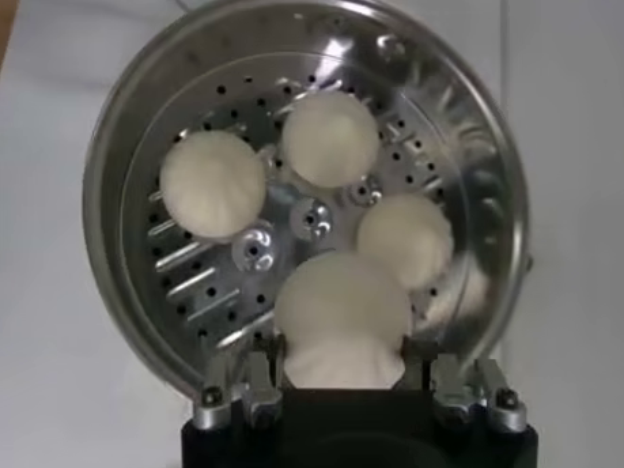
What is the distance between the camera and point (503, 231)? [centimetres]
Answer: 33.1 centimetres
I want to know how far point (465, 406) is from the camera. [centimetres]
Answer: 14.7 centimetres
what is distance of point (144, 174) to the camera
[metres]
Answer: 0.335 metres
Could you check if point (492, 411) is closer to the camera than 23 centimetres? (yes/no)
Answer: yes
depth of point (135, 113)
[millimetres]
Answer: 299 millimetres
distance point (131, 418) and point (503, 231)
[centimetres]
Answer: 38.4 centimetres
